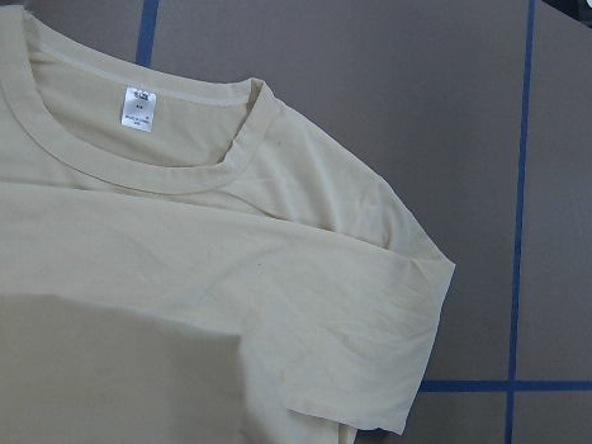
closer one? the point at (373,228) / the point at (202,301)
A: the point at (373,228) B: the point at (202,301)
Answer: B
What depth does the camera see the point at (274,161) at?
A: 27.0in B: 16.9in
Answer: B
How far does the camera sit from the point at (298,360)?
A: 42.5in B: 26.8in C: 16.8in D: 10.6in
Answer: C
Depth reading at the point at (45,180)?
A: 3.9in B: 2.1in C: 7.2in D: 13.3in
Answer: D
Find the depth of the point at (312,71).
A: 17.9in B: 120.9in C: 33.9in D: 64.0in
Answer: A
